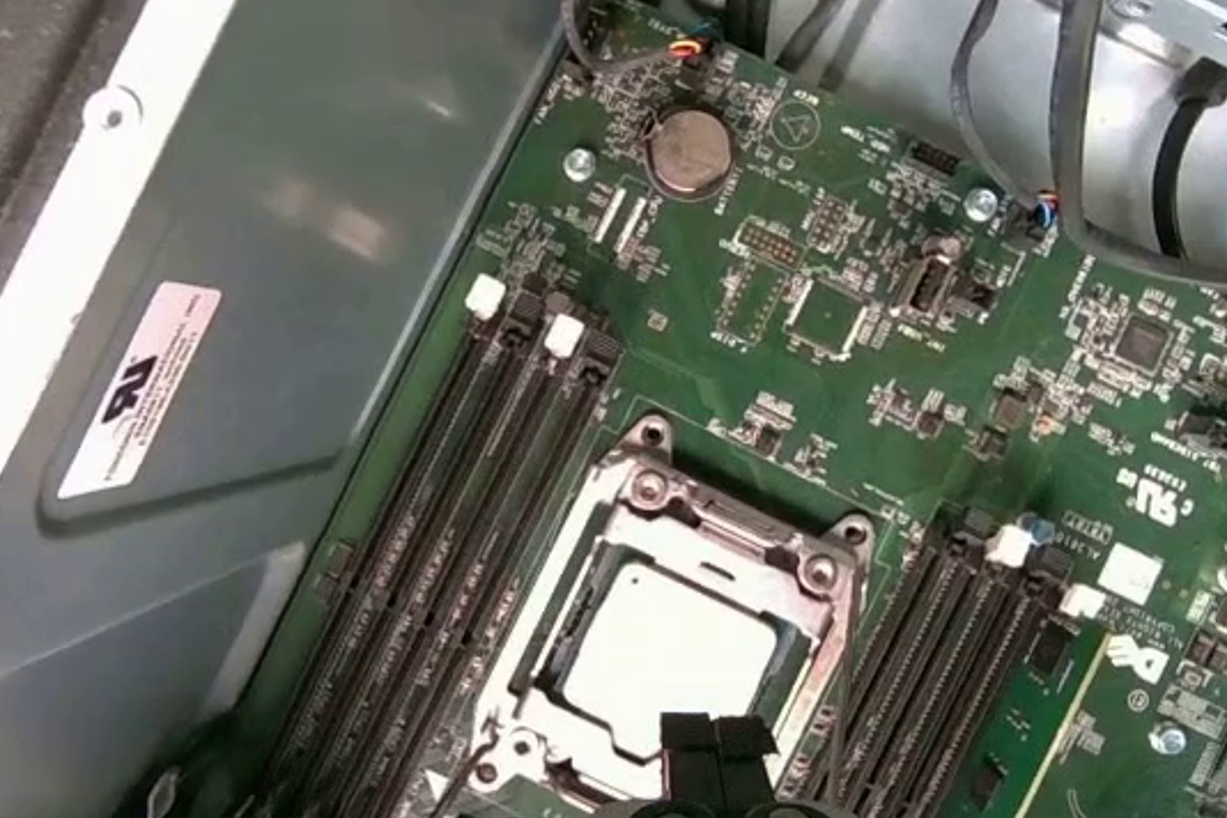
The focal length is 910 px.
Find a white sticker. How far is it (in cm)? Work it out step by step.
Location: (118, 444)
Endpoints: (94, 490), (192, 285)
Size in pixels = sqrt((192 - 94)^2 + (490 - 285)^2) = 227 px
Real size: about 3.0 cm
Distance from the camera = focal length * real size / size in pixels = 910 * 3.0 / 227 = 12.0 cm
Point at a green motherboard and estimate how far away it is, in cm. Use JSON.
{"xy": [858, 341], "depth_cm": 22.7}
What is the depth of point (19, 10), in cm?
7.8
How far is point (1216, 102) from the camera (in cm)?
22.8
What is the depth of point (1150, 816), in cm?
22.4
